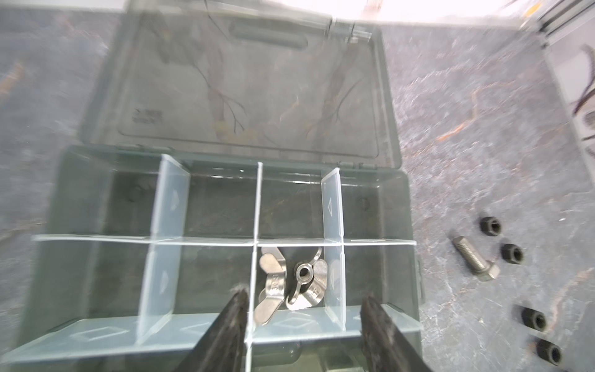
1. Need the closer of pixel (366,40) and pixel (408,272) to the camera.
pixel (408,272)
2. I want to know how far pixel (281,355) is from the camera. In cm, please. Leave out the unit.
19.6
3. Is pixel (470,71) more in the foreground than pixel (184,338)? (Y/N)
N
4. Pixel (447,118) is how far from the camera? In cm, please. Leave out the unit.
28.7
